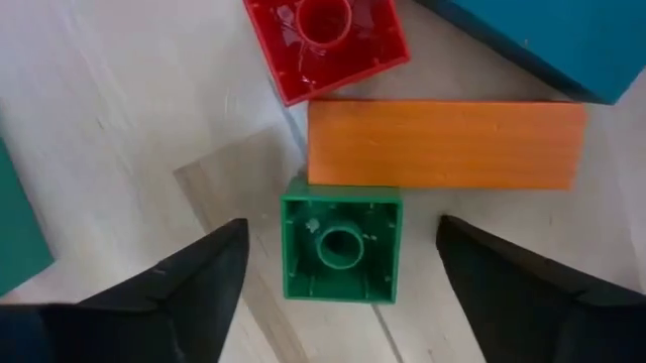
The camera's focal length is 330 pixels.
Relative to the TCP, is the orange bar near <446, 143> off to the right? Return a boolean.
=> True
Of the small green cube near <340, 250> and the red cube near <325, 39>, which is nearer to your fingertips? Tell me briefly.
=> The nearer one: the small green cube.
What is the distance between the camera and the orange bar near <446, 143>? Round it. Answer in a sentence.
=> It's about 9 centimetres away.
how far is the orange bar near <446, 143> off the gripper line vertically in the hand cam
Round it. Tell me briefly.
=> Estimate: 3 centimetres up.
